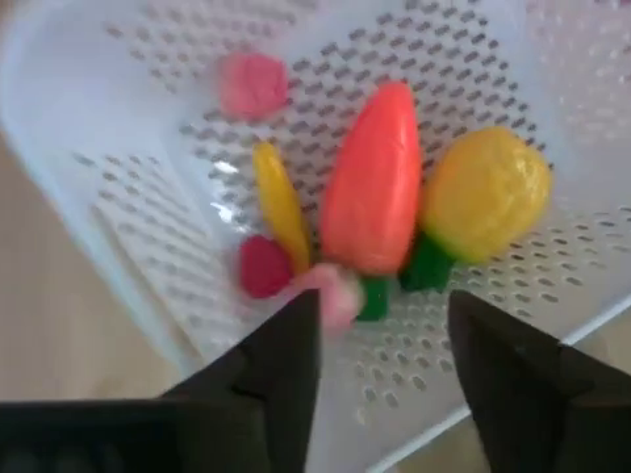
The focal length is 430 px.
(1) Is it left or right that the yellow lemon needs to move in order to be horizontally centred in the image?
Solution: left
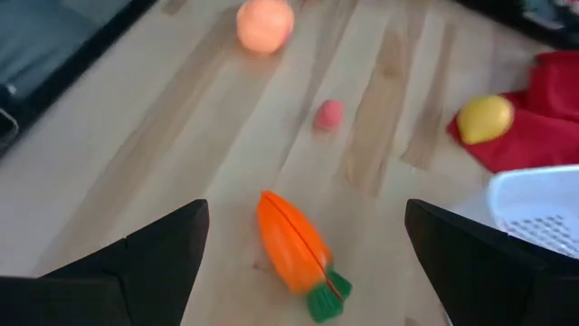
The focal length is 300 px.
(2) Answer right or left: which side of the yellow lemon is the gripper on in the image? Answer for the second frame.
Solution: left
